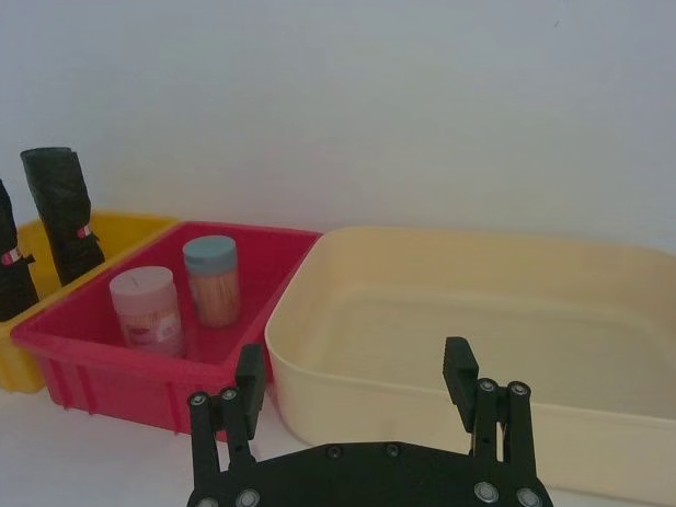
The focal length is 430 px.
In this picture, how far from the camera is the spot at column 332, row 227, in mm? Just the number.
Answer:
543
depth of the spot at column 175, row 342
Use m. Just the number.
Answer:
0.369
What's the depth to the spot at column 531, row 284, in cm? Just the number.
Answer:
46.9
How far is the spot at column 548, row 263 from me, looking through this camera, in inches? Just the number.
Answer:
18.1
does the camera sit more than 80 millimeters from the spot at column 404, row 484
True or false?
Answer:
true
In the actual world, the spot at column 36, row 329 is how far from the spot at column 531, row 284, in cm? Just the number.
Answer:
46.3
